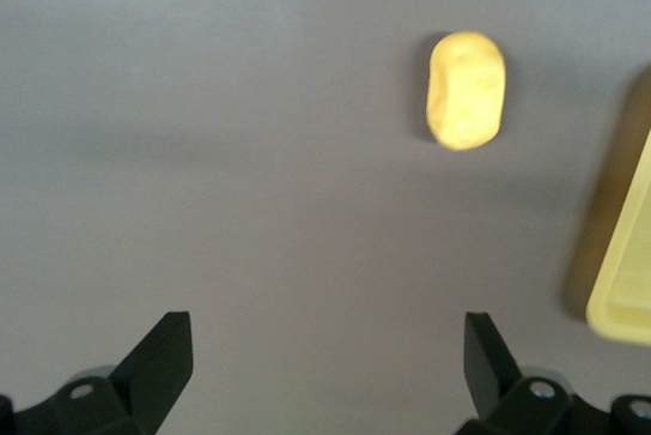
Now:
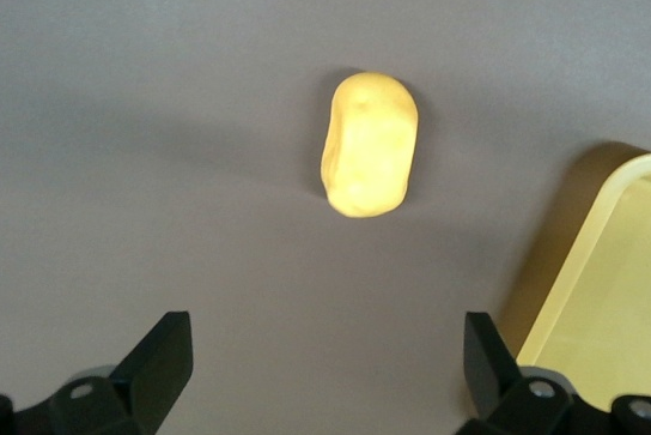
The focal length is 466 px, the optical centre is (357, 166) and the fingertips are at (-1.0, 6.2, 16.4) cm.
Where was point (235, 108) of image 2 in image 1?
[350, 79]
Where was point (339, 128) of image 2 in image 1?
[442, 79]
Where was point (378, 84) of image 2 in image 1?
[469, 39]
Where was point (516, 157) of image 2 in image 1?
[585, 84]
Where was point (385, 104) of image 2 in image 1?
[478, 54]
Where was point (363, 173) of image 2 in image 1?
[467, 111]
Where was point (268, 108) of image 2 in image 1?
[378, 74]
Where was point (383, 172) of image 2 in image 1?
[483, 108]
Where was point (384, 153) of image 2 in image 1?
[482, 93]
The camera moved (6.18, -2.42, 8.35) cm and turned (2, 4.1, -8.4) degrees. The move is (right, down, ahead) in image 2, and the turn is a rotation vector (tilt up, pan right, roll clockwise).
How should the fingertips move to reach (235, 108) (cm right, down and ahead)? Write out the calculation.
Match in image 1: (350, 79)
Lens distortion: small
With the camera's turn undone = (350, 79) rotated by (-2, -4.1, 8.4) degrees = (328, 93)
Disparity in x = 328 - 235 = 93 px
Pixels from centre = 328 - 357 = -29 px
Depth = (focal length · move right - pixels from centre · move ahead) / disparity = (466 · 6.18 - (-29) · 8.35) / 93 = (2879.88 - (-242.15)) / 93 = 3122.03 / 93 = 33.6 cm
Right of the camera = (x - centre x) · depth / focal length = (235 - 357) · 33.6 / 466 = -8.8 cm
Down from the camera = (y - centre y) · depth / focal length = (108 - 166) · 33.6 / 466 = -4.2 cm
From the fingertips = (right, down, depth) - fingertips = (-8.8, -4.2, 33.6) - (-1.0, 6.2, 16.4) = (-7.8, -10.4, 17.2) cm
Between the fingers? no
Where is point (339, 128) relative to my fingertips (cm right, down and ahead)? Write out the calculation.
Match in image 1: (442, 79)
Lens distortion: small
With the camera's turn undone = (442, 79) rotated by (-2, -4.1, 8.4) degrees = (418, 107)
Disparity in x = 418 - 339 = 79 px
Pixels from centre = 418 - 357 = 61 px
Depth = (focal length · move right - pixels from centre · move ahead) / disparity = (466 · 6.18 - 61 · 8.35) / 79 = (2879.88 - 509.35) / 79 = 2370.53 / 79 = 30.0 cm
Right of the camera = (x - centre x) · depth / focal length = (339 - 357) · 30.0 / 466 = -1.2 cm
Down from the camera = (y - centre y) · depth / focal length = (128 - 166) · 30.0 / 466 = -2.4 cm
From the fingertips = (right, down, depth) - fingertips = (-1.2, -2.4, 30.0) - (-1.0, 6.2, 16.4) = (-0.2, -8.6, 13.6) cm
Between the fingers? no
